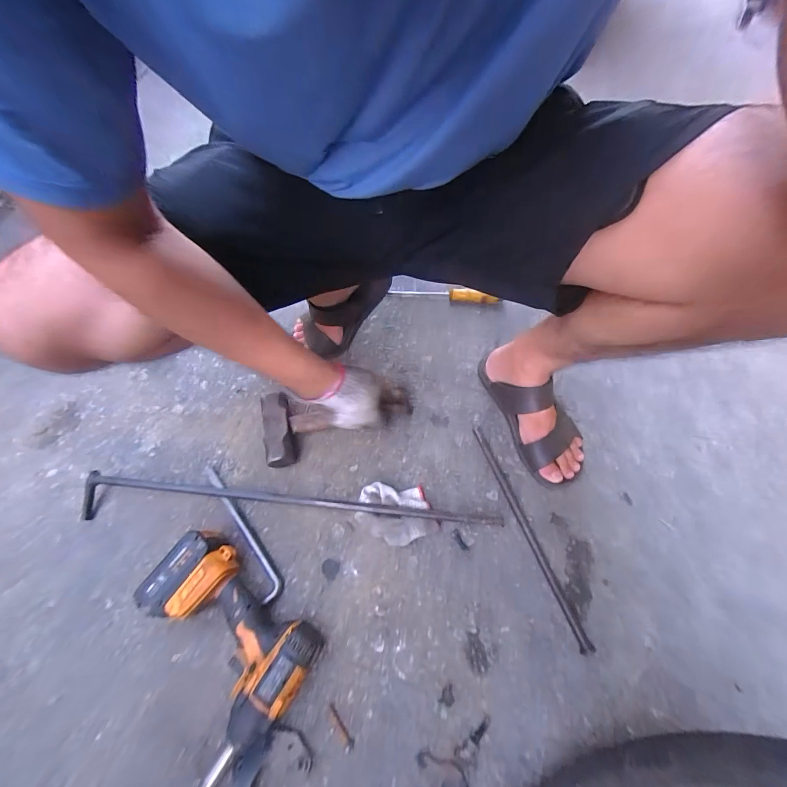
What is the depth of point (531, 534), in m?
0.538
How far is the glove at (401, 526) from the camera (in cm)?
54.1
